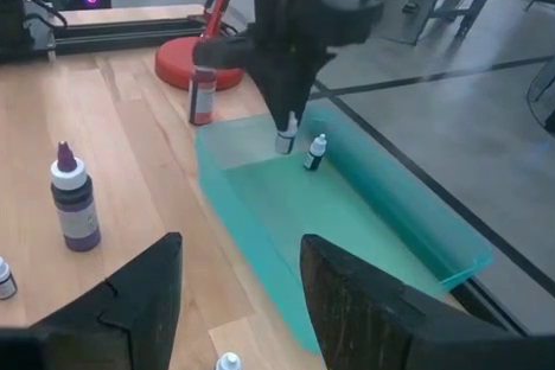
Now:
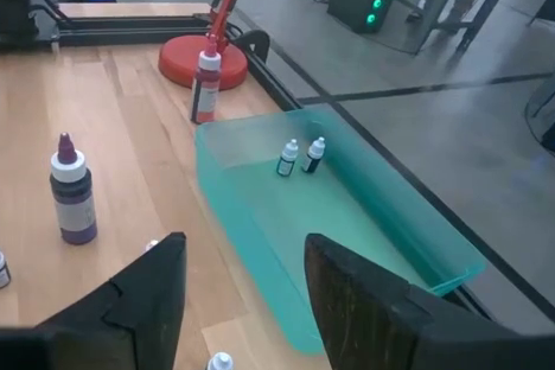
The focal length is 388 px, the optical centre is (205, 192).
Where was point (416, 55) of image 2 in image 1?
[415, 45]
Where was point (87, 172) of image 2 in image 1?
[87, 179]
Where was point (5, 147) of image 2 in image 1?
[6, 158]
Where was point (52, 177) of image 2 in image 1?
[53, 185]
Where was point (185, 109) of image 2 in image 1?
[183, 112]
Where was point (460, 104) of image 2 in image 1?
[461, 92]
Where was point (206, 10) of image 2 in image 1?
[200, 11]
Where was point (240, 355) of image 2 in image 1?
[247, 355]
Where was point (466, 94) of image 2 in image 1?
[466, 81]
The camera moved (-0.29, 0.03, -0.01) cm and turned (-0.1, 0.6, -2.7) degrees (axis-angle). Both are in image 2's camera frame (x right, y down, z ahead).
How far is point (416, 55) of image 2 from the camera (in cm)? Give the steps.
Match in image 1: (415, 45)
Lens distortion: small
With the camera's turn undone = (415, 45) rotated by (0.1, -0.6, 2.7) degrees = (417, 55)
Shift in x = 417 - 416 = 1 px, too small to triangulate
Estimated depth ~ 297.2 cm
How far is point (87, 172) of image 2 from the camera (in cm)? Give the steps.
Match in image 1: (87, 179)
Lens distortion: small
With the camera's turn undone = (87, 179) rotated by (0.1, -0.6, 2.7) degrees = (83, 173)
Shift in x = 83 - 87 = -4 px, too small to triangulate
Estimated depth ~ 32.7 cm
